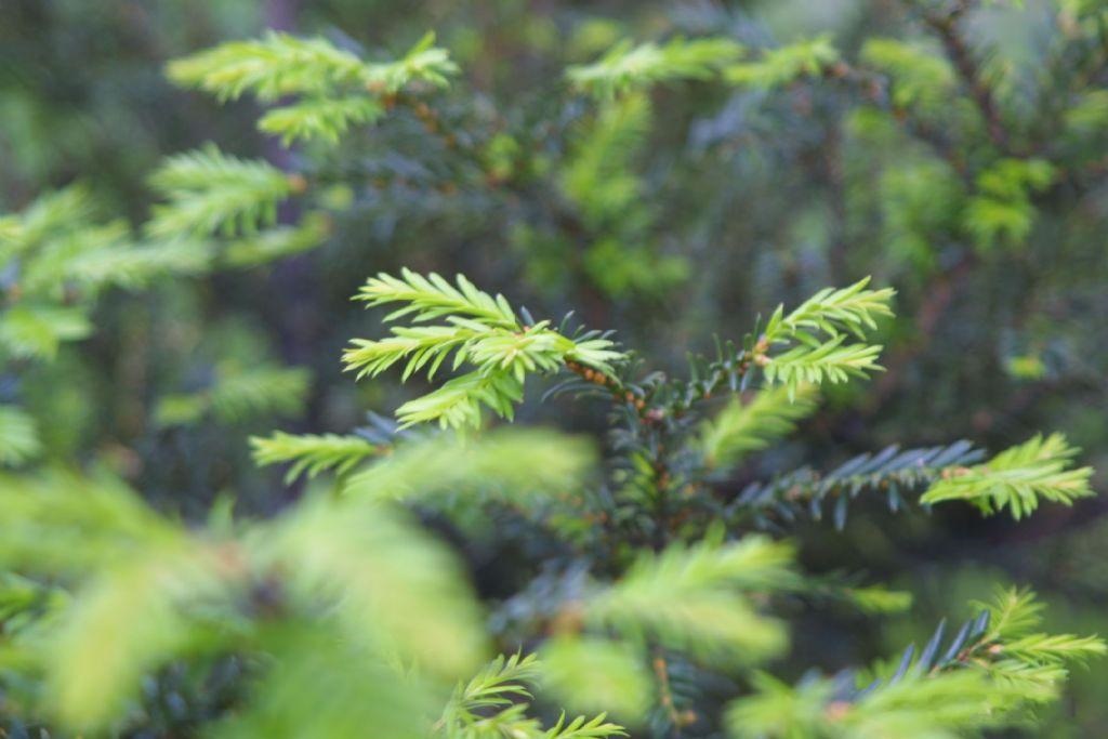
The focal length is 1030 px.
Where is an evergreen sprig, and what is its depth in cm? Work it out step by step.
Position in the image: (311, 80)
Edges: (171, 78), (448, 82)
Size in the image = sqrt((448 - 171)**2 + (82 - 78)**2) = 277 px
True size ~ 9.3 cm
Distance from the camera = focal length * true size / size in the image = 1030 * 9.3 / 277 = 34.6 cm
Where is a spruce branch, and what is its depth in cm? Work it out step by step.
Position in the image: (469, 344)
Edges: (354, 340), (612, 371)
Size in the image = sqrt((612 - 354)**2 + (371 - 340)**2) = 260 px
True size ~ 6.8 cm
Distance from the camera = focal length * true size / size in the image = 1030 * 6.8 / 260 = 26.9 cm
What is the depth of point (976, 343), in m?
0.441
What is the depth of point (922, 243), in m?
0.411
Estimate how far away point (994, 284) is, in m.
0.441
